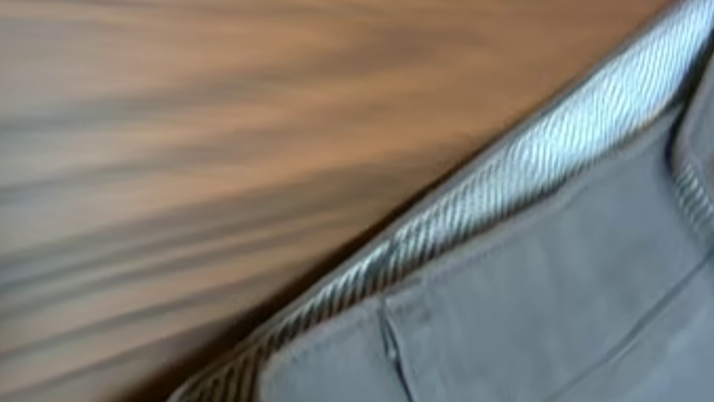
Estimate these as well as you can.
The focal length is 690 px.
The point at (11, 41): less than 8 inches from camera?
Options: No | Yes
Yes
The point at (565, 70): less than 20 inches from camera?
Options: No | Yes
Yes
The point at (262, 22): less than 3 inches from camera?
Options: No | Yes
No
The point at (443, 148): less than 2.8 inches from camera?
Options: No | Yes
No
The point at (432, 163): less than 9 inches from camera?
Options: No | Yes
Yes
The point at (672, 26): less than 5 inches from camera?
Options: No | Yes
No
